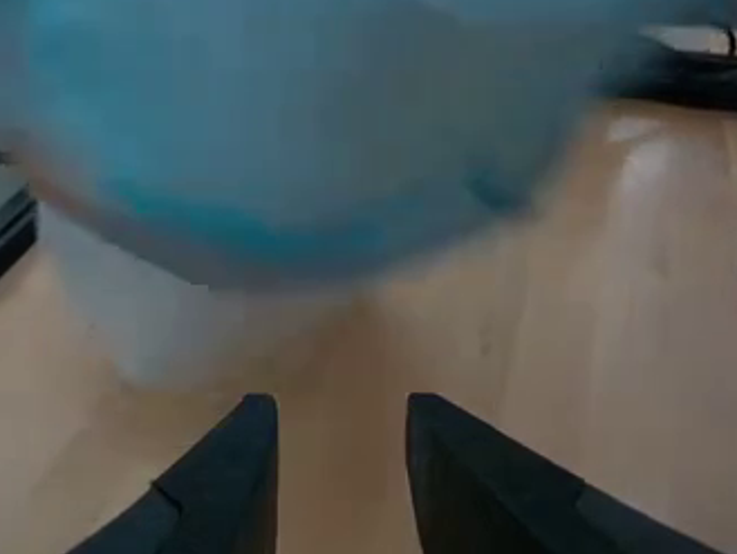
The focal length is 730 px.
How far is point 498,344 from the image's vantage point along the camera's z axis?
0.441 metres

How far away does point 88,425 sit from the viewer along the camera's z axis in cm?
38.0

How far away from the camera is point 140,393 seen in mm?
398

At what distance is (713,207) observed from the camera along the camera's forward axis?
1.816ft

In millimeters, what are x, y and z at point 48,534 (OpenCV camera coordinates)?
(-154, 124, 328)

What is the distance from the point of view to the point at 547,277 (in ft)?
1.603

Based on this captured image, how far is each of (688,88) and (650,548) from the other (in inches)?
26.71

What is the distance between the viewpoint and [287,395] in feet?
1.319

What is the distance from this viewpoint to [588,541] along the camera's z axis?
6.5 centimetres

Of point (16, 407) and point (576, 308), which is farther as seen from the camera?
point (576, 308)

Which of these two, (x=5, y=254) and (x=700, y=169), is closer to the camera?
(x=5, y=254)

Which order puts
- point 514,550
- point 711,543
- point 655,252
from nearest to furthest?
point 514,550
point 711,543
point 655,252

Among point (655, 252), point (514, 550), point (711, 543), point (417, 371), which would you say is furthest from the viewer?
point (655, 252)

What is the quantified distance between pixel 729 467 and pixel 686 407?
0.039 metres

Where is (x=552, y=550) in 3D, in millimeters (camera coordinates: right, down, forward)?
(16, 24, 64)

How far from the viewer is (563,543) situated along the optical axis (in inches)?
2.56

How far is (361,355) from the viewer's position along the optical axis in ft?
1.404

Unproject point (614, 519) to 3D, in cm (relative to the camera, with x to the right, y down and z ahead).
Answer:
(2.3, 2.3, 7.0)

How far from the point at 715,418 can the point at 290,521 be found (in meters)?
0.233

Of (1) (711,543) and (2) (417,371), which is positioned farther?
(2) (417,371)

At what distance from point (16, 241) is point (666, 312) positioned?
1.418 feet

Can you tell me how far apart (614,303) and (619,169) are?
16.2 cm

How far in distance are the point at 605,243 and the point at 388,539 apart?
0.276m
